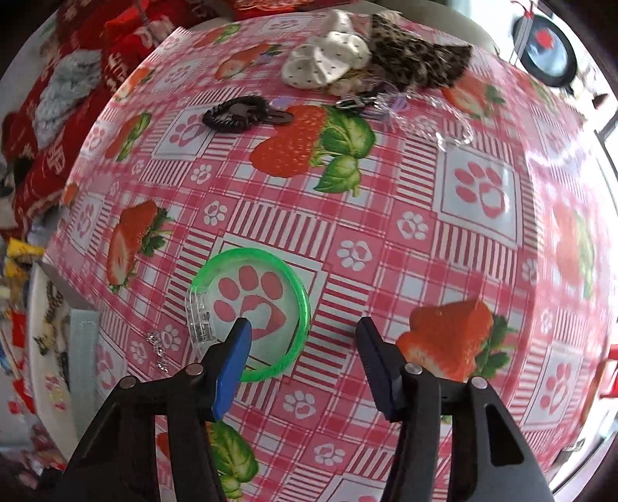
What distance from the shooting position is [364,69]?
153 millimetres

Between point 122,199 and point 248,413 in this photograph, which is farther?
point 122,199

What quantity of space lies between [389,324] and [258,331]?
75mm

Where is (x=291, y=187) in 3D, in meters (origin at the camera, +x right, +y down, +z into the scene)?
(-0.008, -0.049, 0.150)

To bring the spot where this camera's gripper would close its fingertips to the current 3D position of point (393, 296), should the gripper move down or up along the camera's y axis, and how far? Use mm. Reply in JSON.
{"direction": "up", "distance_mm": 18}

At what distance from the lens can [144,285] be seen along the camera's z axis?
0.16m

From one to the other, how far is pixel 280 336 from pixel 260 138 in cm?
14.5

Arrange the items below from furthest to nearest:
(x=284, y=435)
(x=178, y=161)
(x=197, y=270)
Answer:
(x=178, y=161), (x=197, y=270), (x=284, y=435)

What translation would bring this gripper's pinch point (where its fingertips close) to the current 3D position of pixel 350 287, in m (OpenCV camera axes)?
(0.025, -0.023, 0.002)

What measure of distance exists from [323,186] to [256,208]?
0.151 ft

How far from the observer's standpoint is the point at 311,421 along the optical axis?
0.386ft

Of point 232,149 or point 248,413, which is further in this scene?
point 232,149

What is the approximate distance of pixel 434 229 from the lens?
5.04 inches

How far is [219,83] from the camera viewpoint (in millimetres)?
196

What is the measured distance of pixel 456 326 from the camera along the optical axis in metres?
0.11

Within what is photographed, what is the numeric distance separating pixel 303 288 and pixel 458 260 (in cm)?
9.5

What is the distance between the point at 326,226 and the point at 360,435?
0.13 m

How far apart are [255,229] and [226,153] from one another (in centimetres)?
7.4

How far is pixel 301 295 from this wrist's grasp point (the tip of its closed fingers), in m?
0.02

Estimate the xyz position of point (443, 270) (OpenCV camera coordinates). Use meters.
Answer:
(0.083, 0.004, 0.122)

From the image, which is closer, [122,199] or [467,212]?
[467,212]

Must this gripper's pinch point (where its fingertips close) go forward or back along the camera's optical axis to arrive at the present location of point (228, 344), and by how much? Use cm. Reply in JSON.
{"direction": "back", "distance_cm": 4.0}

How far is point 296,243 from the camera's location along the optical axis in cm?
14.1

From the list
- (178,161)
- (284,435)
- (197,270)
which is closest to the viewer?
(284,435)

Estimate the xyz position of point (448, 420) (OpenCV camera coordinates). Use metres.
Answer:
(0.089, 0.096, 0.101)

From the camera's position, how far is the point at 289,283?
5.41 inches

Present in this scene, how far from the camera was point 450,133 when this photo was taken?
0.454 feet
